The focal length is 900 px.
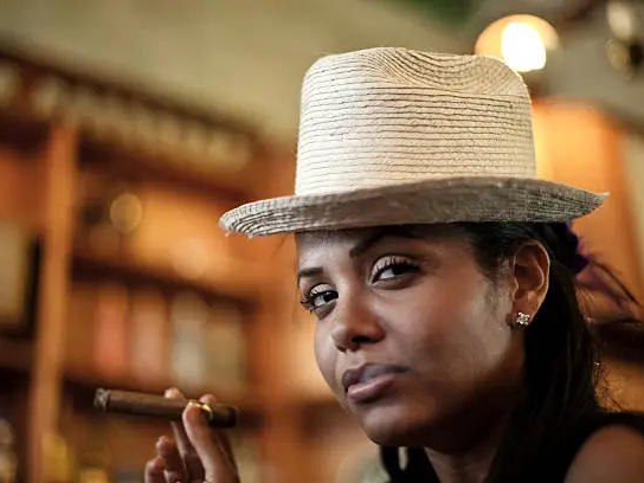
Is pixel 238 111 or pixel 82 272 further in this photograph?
pixel 238 111

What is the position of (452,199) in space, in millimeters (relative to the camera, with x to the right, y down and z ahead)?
(149, -48, 1024)

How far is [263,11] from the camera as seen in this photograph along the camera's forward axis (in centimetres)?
430

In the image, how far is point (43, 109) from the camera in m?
3.13

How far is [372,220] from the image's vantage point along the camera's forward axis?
1.04 meters

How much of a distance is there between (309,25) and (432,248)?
3.60 metres

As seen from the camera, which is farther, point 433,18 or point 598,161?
point 433,18

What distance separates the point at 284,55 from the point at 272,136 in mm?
548

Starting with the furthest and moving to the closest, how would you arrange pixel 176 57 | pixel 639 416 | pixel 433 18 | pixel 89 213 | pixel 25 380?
pixel 433 18 → pixel 176 57 → pixel 89 213 → pixel 25 380 → pixel 639 416

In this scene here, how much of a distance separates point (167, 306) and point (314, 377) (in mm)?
597

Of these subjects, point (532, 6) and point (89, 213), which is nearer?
point (89, 213)

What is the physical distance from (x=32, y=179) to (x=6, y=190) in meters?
0.09

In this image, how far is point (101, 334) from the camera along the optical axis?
117 inches

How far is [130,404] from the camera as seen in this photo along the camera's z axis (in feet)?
4.03

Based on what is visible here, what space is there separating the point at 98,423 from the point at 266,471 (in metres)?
0.66

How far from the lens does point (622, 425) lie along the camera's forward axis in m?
1.01

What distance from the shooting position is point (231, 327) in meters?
3.43

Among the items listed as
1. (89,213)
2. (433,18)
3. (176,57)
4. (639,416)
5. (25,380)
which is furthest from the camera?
(433,18)

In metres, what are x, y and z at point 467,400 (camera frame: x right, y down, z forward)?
(0.17, 0.19, 1.05)

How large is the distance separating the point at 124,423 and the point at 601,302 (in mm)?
1700

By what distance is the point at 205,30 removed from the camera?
13.2ft

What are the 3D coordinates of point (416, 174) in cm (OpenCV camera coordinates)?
(12, -8, 111)

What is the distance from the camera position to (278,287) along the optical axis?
11.3 ft
